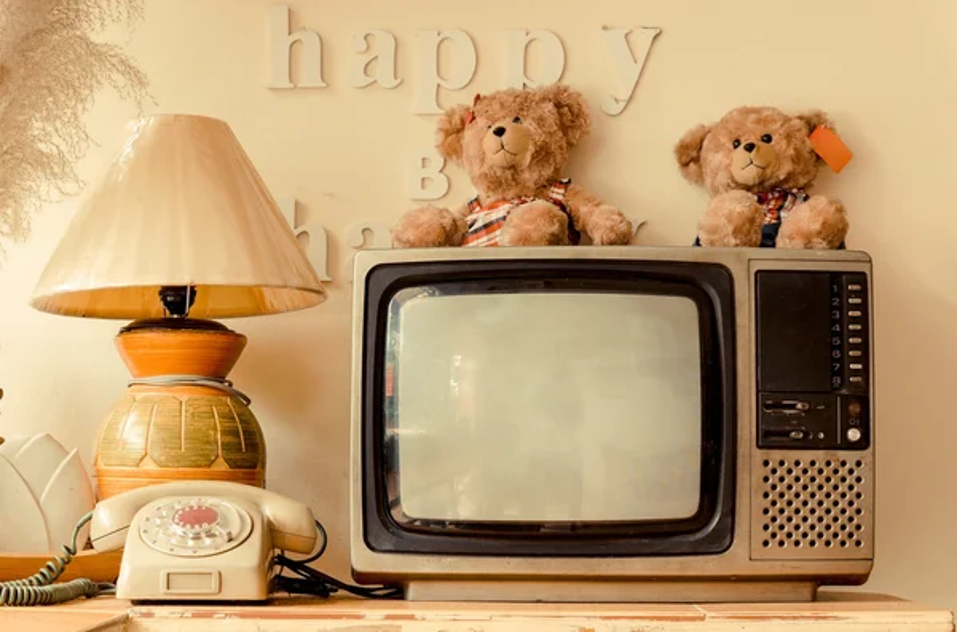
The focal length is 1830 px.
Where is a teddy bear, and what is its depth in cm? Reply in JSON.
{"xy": [514, 176], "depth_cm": 222.3}
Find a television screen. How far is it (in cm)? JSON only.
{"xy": [547, 406], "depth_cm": 183.2}
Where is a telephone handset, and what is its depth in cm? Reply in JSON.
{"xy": [200, 538], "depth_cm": 181.1}
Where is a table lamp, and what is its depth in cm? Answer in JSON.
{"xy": [174, 294], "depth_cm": 209.6}
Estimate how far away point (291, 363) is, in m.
2.289
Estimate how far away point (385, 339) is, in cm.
185.4
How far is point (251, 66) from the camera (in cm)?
233.1
